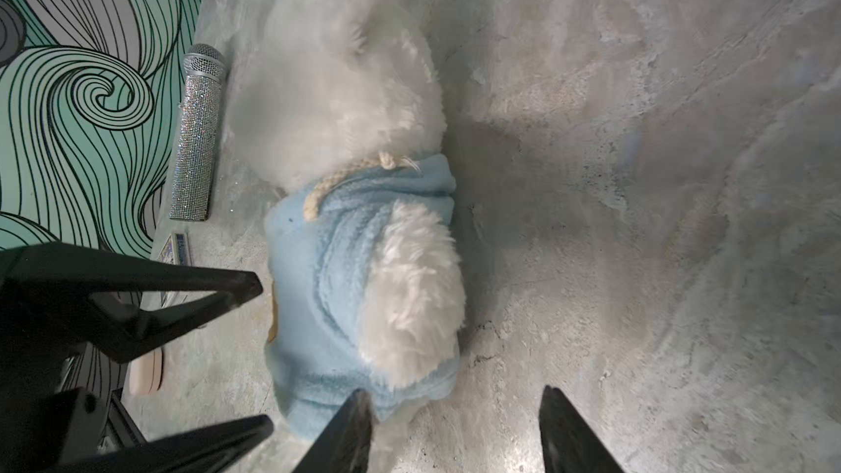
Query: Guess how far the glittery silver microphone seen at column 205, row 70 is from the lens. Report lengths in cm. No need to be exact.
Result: 45 cm
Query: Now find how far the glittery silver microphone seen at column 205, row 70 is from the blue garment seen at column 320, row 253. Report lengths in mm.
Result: 481 mm
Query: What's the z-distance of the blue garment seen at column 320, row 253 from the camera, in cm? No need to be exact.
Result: 13 cm
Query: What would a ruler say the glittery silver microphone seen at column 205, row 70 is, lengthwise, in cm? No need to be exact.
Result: 23 cm
